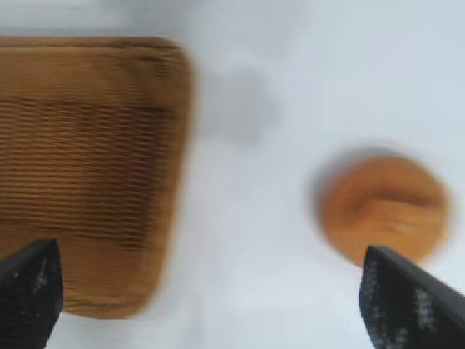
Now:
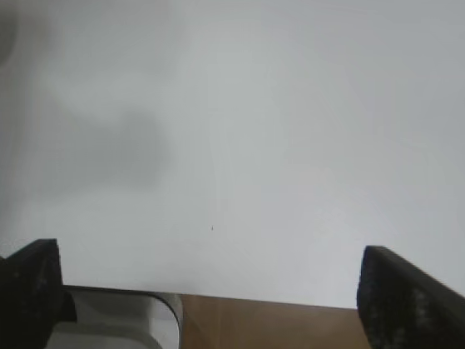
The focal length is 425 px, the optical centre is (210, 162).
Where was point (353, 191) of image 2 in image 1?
out of view
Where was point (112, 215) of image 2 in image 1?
out of view
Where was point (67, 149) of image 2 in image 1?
out of view
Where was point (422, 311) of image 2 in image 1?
on the gripper
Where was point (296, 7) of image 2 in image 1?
out of view
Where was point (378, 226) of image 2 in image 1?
out of view
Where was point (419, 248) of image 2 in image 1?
out of view
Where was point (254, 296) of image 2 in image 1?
out of view
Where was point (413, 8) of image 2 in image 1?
out of view
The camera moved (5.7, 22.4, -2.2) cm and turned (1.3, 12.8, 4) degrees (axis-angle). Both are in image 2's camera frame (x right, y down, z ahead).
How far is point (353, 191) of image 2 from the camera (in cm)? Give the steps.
Match in image 1: out of view, so can't triangulate
Estimated depth ≈ 34.9 cm
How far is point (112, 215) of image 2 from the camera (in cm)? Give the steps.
Match in image 1: out of view, so can't triangulate
Estimated depth ≈ 34.6 cm
